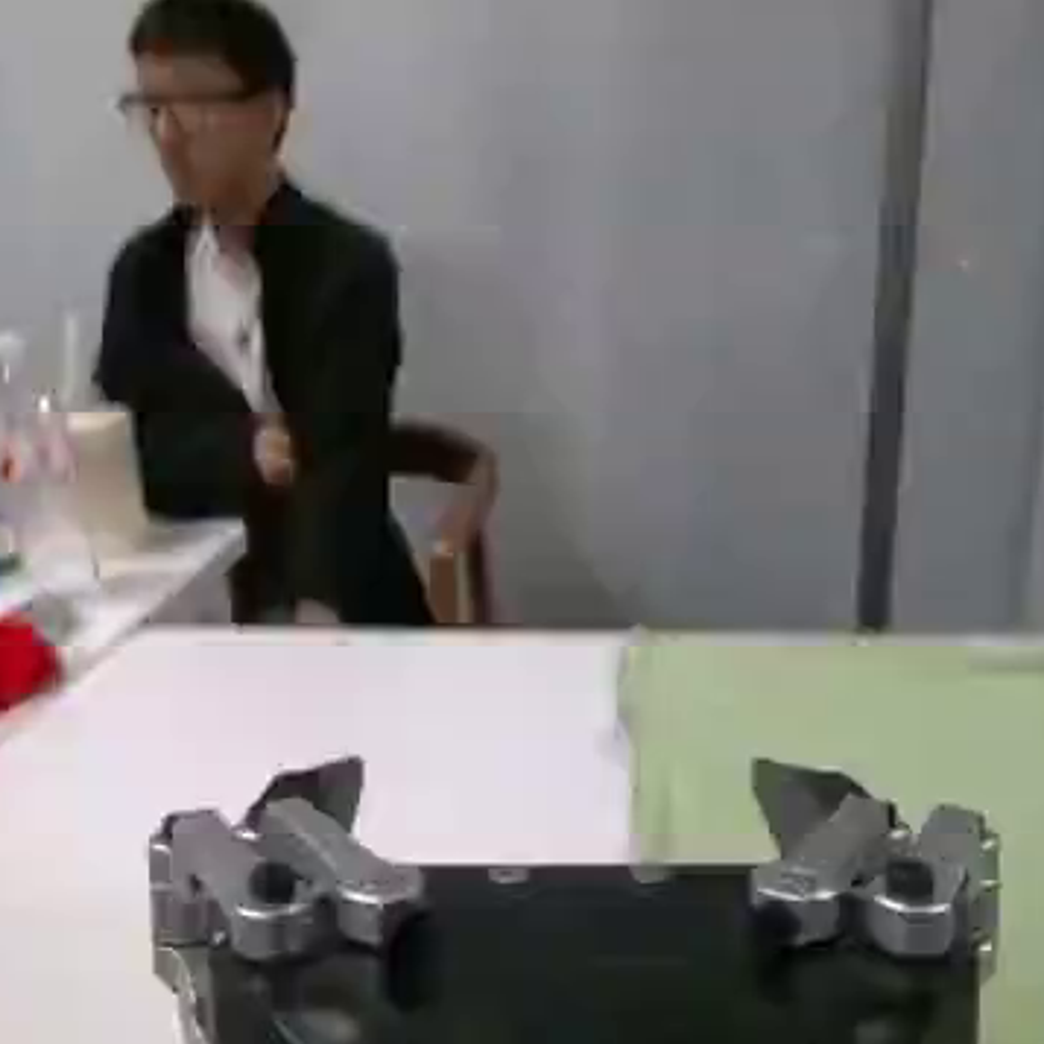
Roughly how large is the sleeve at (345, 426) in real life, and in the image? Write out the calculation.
True size ≈ 37.1 cm
Edges: (331, 606), (358, 267)
Size in pixels = √((358 - 331)² + (606 - 267)²) = 340 px
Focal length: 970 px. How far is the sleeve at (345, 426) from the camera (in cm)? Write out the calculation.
Distance from the camera = focal length · true size / size in pixels = 970 · 37.1 / 340 = 105.8 cm
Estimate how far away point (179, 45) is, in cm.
94.7
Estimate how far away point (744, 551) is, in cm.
197.5
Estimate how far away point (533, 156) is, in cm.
180.0
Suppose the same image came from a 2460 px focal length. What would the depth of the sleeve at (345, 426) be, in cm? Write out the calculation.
Distance from the camera = focal length · true size / size in pixels = 2460 · 37.1 / 340 = 268.4 cm
